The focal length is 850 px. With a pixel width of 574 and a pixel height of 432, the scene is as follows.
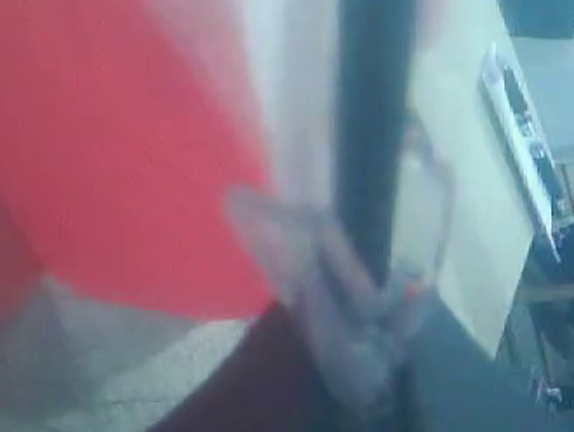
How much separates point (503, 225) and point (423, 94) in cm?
11.9

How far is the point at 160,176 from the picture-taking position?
0.596 feet

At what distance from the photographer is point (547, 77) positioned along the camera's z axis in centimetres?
164.2

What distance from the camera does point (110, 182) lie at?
0.185m

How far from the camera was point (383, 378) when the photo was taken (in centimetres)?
8.7

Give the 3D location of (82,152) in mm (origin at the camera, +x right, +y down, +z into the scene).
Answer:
(-42, -13, 182)

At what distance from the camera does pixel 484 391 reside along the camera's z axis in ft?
0.268

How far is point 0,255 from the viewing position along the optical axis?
0.665 feet

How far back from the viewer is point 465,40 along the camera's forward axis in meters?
0.599

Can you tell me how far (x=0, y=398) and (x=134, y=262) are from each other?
0.038 metres

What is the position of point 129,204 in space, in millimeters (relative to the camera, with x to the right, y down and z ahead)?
(-33, -3, 188)

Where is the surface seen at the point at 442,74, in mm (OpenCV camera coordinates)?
(98, -88, 526)

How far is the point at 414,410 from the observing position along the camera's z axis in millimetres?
79

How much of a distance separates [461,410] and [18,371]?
14.4cm

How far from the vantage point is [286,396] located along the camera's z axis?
0.265 feet
